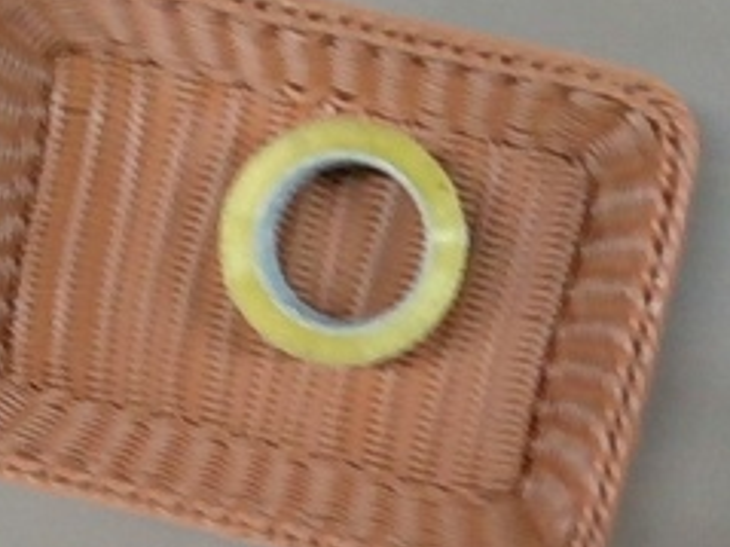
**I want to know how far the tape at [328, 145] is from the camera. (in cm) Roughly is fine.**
55cm

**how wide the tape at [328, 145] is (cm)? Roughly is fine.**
11cm

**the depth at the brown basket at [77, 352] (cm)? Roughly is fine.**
61cm

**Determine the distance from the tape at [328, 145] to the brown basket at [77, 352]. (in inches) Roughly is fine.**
7in

